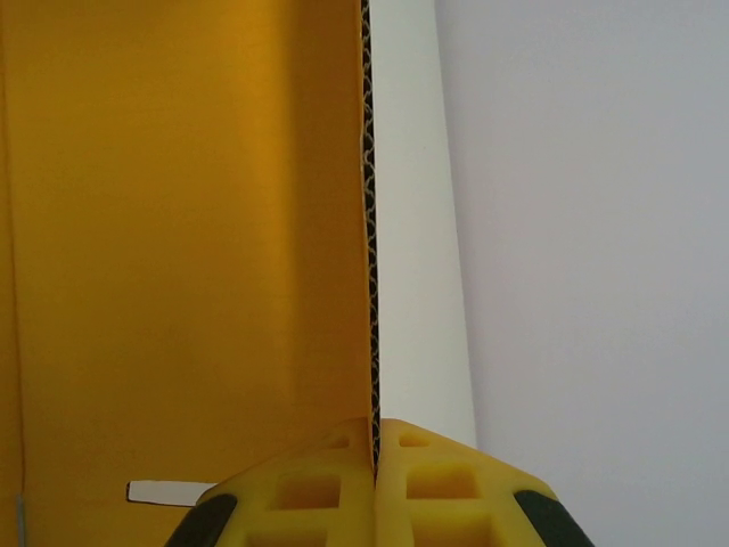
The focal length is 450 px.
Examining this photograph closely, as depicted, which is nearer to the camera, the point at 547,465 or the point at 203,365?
the point at 203,365

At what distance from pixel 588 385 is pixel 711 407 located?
0.100 meters

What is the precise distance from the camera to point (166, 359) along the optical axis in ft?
0.417

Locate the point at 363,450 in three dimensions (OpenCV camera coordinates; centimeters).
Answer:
(-0.1, 3.1, 7.7)

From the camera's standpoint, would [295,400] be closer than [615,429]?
Yes

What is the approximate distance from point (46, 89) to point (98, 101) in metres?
0.013

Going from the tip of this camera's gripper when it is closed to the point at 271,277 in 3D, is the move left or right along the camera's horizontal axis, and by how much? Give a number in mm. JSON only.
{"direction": "left", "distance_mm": 28}

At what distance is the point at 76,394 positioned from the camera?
12.5 centimetres

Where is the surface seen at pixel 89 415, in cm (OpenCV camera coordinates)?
(-7.9, 4.1, 12.6)

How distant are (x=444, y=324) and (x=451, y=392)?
3.03 inches

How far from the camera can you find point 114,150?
0.125 metres

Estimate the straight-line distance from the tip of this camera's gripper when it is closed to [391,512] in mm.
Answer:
34

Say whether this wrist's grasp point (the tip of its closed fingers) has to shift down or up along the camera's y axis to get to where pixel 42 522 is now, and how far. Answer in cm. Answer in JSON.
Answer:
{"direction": "down", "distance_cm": 3.4}

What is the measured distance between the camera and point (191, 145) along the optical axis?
0.419ft

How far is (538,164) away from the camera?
43.4cm

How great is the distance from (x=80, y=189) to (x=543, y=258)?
412 millimetres

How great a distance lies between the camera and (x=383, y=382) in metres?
0.324

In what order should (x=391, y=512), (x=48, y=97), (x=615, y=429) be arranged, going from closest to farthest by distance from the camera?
1. (x=391, y=512)
2. (x=48, y=97)
3. (x=615, y=429)

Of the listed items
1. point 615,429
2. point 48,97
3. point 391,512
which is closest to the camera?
point 391,512

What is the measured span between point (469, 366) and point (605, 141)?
0.874ft

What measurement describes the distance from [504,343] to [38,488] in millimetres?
425

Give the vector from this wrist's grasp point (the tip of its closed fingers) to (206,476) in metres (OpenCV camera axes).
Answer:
(-0.048, 0.024, 0.035)

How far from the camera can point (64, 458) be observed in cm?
12.4

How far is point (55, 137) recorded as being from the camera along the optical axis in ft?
0.398

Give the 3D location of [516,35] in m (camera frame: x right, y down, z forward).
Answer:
(0.143, -0.226, 0.422)

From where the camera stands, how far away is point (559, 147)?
425 mm

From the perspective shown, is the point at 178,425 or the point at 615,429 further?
the point at 615,429
